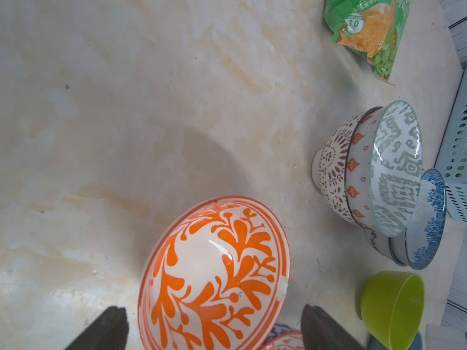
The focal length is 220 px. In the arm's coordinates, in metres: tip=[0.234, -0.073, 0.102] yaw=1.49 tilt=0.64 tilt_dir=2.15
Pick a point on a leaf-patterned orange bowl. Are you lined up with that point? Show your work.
Leaf-patterned orange bowl: pixel (215, 279)
Spot straight below the gripper: (146, 243)
Offset right in the picture ≈ 0.053 m
Offset up in the picture ≈ -0.035 m
Picture right, in the arm's axes = (cos(yaw), sin(yaw)) = (cos(1.49), sin(1.49)) = (0.081, 0.997)
Picture up, in the arm's axes = (-sin(yaw), cos(yaw)) = (-0.997, 0.081)
Move = offset right × picture right + offset up × picture up = 0.053 × (0.081, 0.997) + (-0.035) × (-0.997, 0.081) = (0.039, 0.050) m
Target = tip + move = (0.234, -0.073) + (0.039, 0.050) = (0.273, -0.023) m
Distance to move = √(0.039² + 0.050²) = 0.063 m
Lined up (within 0.02 m)? 0.063 ≥ 0.02, so no
